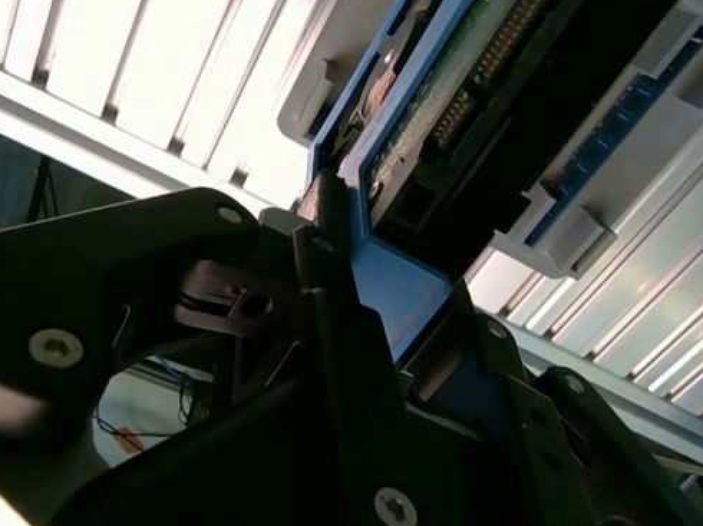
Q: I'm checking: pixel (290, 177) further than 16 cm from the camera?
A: yep
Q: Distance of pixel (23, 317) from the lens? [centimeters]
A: 7.1
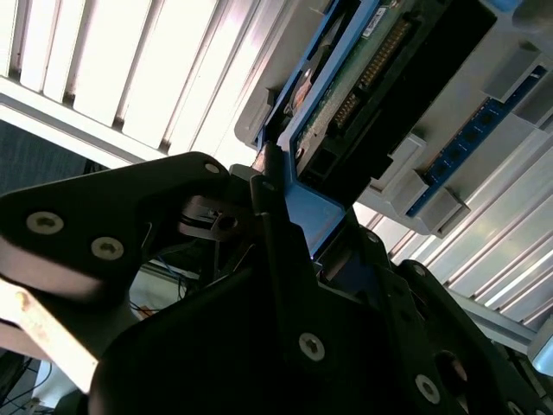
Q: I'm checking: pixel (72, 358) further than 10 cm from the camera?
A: nope
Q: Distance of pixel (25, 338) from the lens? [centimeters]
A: 7.1
